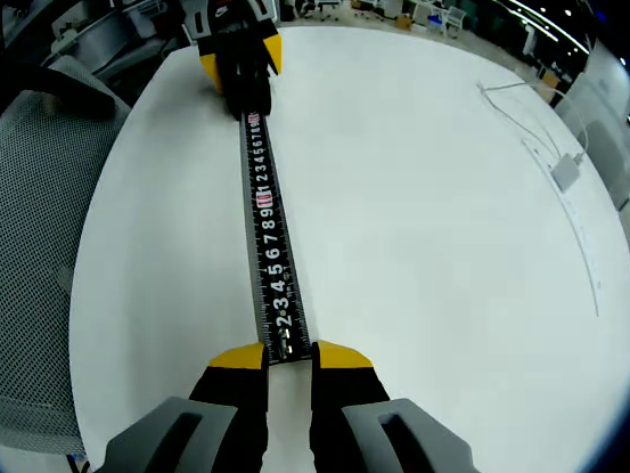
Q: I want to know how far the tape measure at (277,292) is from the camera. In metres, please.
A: Approx. 0.128m
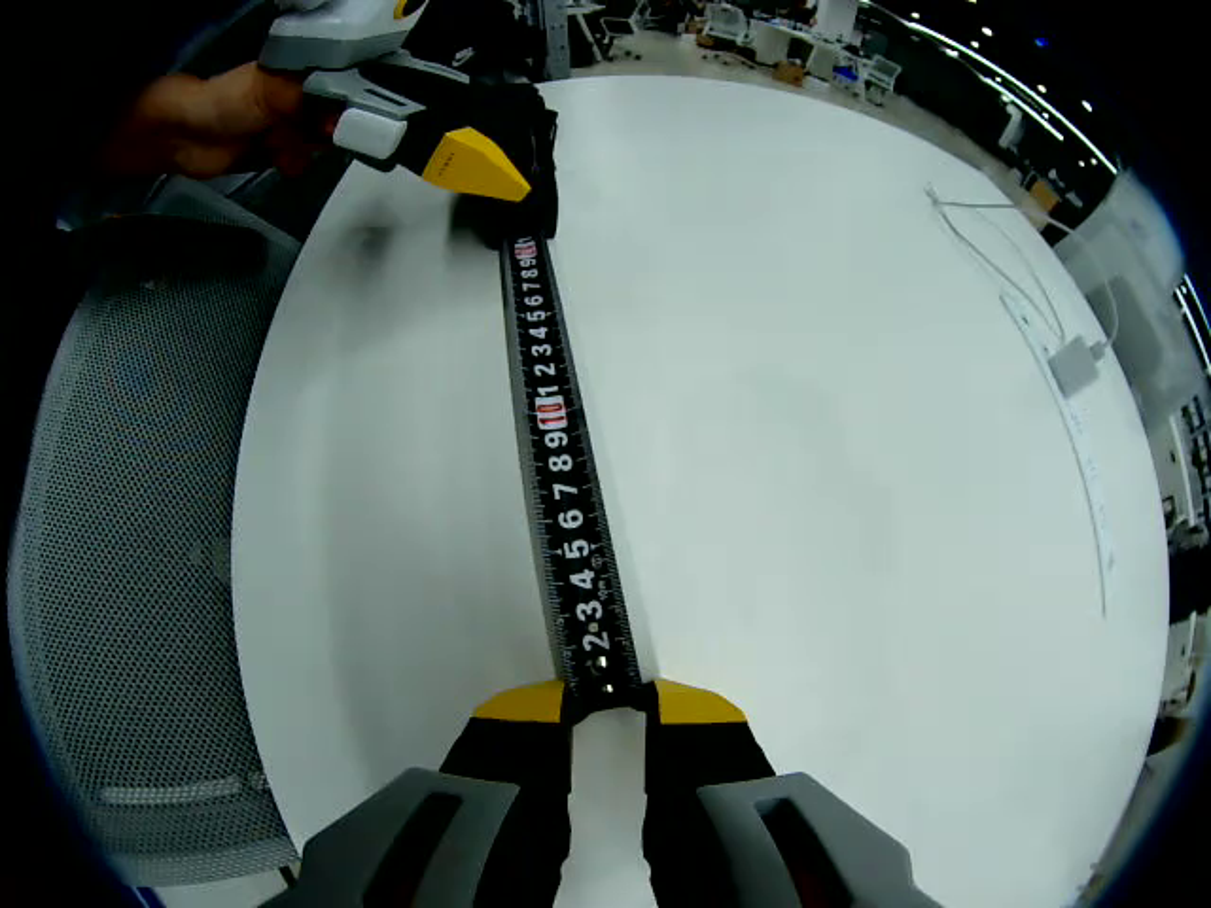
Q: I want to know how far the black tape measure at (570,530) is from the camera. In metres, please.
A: Approx. 0.121m
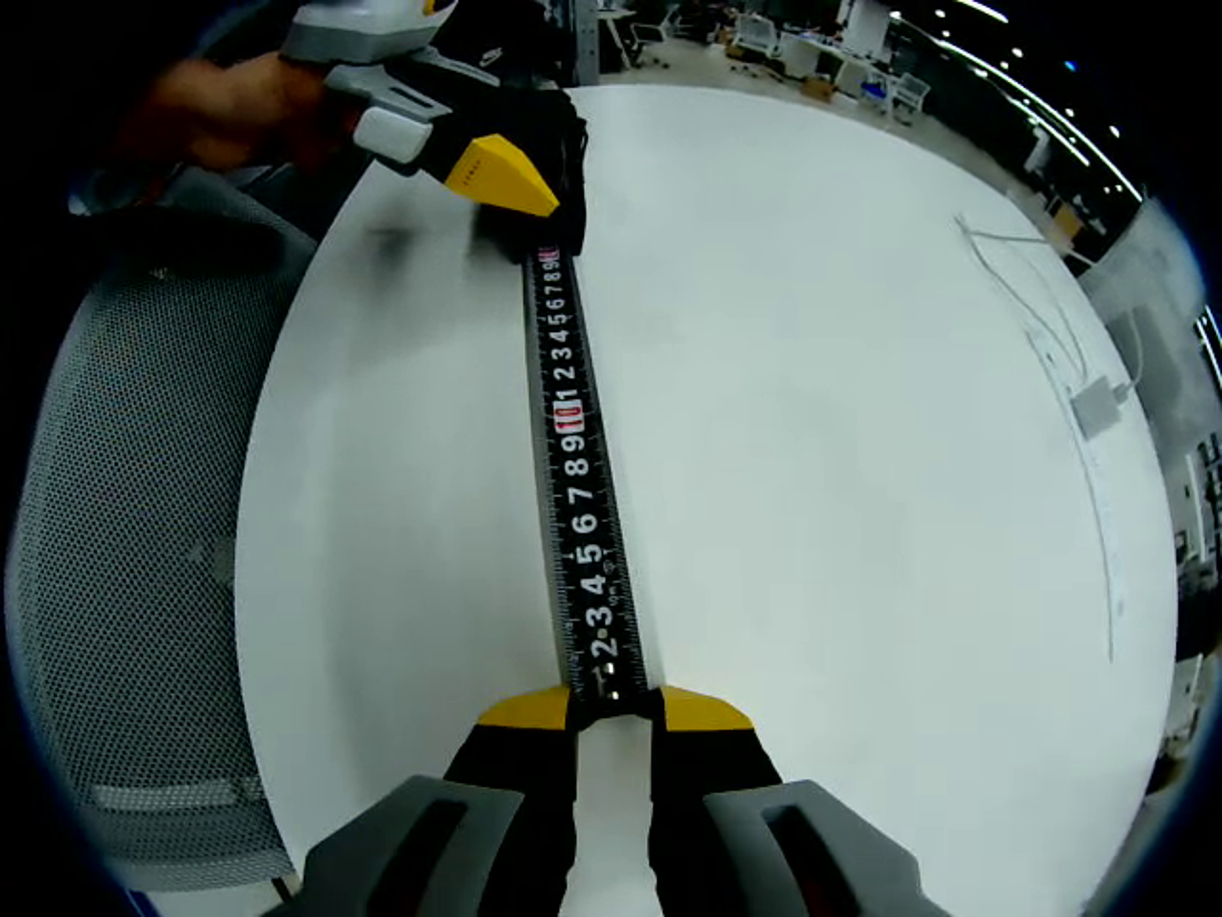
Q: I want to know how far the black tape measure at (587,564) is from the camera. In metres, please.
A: Approx. 0.117m
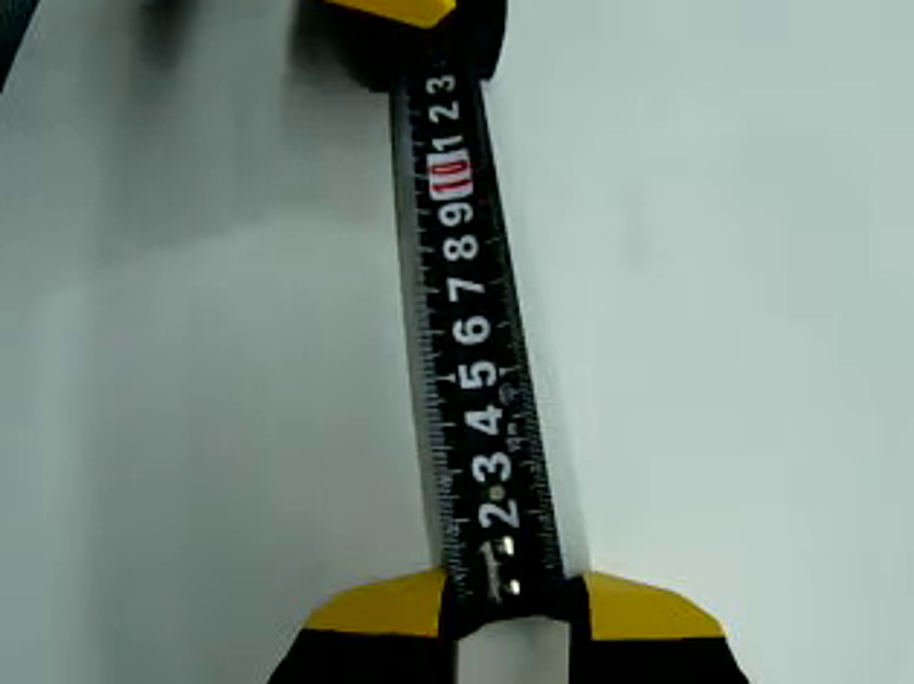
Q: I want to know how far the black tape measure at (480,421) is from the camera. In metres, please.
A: Approx. 0.116m
